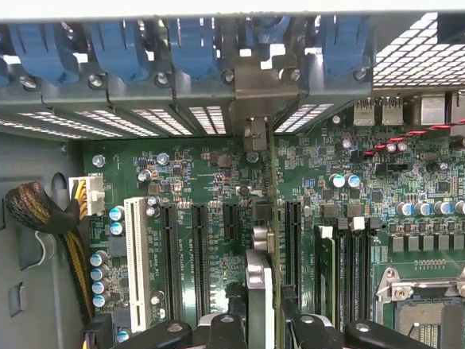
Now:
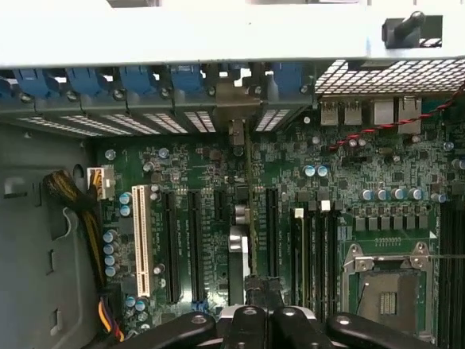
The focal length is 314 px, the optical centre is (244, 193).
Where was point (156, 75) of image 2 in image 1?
[150, 54]
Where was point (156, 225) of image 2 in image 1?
[153, 245]
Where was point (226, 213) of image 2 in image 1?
[238, 231]
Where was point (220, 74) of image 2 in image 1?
[241, 53]
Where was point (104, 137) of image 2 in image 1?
[91, 139]
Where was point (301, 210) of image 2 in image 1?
[330, 228]
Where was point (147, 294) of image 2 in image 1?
[143, 328]
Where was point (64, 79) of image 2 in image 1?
[17, 59]
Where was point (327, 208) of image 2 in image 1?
[361, 226]
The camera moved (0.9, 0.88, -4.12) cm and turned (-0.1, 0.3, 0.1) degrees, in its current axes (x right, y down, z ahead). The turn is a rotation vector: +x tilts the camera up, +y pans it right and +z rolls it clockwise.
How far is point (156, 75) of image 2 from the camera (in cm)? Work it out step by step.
Same point in image 1: (150, 54)
Lens distortion: small
With the camera's turn undone = (150, 54) rotated by (0.1, -0.3, -0.1) degrees = (148, 53)
Parallax in y = 53 - 75 = -22 px
Pixels from centre = 53 - 193 = -140 px
Depth = (focal length * move down - pixels from centre * move ahead) / parallax = (314 * 0.88 - (-140) * (-4.12)) / (-22) = (276.32 - 576.8) / (-22) = -300.48 / (-22) = 13.7 cm
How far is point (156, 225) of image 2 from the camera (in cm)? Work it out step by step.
Same point in image 1: (153, 245)
Lens distortion: small
With the camera's turn undone = (153, 245) rotated by (0.1, -0.3, -0.1) degrees = (151, 245)
Parallax in y = 245 - 225 = 20 px
Pixels from centre = 245 - 193 = 52 px
Depth = (focal length * move down - pixels from centre * move ahead) / parallax = (314 * 0.88 - 52 * (-4.12)) / 20 = (276.32 - (-214.24)) / 20 = 490.56 / 20 = 24.5 cm
